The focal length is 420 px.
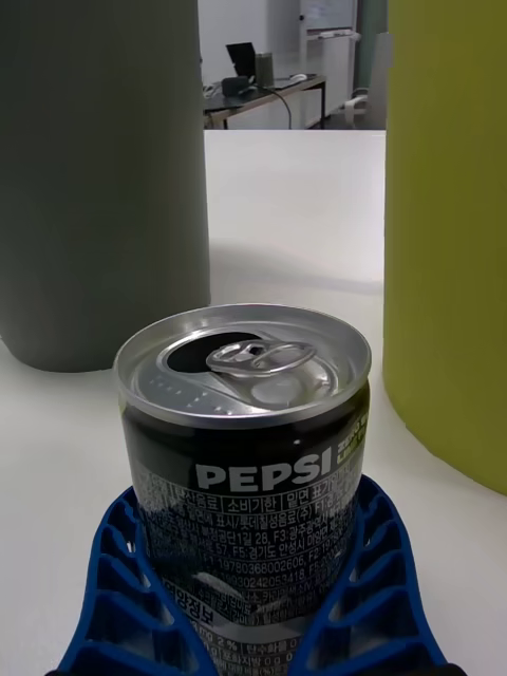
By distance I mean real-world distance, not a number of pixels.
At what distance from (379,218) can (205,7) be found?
11.224ft

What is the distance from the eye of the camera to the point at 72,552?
0.168 metres

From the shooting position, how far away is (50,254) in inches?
8.45

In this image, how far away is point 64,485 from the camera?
19.6cm

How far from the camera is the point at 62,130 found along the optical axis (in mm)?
181

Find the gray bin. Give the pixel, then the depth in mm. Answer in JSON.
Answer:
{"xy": [100, 181], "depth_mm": 202}

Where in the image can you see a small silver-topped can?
[244, 455]

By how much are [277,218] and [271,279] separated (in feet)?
0.470

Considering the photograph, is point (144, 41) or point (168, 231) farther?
point (168, 231)

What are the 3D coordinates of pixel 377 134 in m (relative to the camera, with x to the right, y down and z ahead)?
(0.242, -0.390, 0.776)

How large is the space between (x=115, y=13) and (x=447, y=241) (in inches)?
6.39

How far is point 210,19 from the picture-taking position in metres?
3.008

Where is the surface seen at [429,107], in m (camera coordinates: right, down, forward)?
(0.055, -0.071, 0.124)

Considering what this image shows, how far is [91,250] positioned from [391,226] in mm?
150

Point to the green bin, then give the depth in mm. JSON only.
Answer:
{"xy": [448, 233], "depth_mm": 135}

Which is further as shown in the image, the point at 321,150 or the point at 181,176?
the point at 321,150

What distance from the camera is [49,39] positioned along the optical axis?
0.161m

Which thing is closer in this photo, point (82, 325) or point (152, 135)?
point (152, 135)

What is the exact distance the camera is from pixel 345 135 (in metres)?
0.782

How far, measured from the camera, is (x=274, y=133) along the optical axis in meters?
0.852
